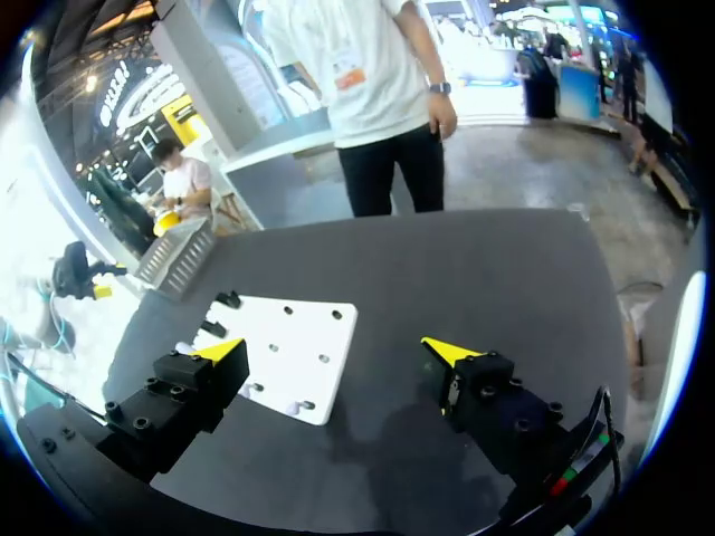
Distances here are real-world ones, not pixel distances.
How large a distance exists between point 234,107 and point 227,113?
0.120 metres

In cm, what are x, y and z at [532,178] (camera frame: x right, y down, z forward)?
(147.9, -65.3, 133.5)

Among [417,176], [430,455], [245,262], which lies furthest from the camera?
[417,176]

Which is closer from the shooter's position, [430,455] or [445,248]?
[430,455]

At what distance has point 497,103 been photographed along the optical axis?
206.5 cm

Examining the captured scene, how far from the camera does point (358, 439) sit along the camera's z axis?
0.194 m

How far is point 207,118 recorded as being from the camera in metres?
2.075

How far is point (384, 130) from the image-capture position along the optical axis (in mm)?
608

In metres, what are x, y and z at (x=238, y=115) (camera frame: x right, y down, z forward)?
(-1.309, -1.810, 2.322)

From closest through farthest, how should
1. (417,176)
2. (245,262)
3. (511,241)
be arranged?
(511,241), (245,262), (417,176)

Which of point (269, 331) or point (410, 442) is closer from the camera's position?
point (410, 442)

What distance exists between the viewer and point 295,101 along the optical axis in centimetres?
265.4

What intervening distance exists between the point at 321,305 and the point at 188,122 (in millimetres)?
6129

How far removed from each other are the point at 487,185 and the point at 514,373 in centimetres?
171.4

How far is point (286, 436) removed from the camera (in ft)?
0.712

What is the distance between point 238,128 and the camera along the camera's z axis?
238.1 cm

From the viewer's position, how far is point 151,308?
0.530m

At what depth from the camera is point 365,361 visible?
0.254 metres

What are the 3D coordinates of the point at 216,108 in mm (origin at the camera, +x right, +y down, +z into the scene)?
(-1519, -1813, 2078)

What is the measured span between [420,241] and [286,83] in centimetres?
360.3

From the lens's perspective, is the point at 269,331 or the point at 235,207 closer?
the point at 269,331

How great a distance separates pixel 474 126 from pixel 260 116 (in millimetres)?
2708

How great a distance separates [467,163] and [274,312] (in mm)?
2056
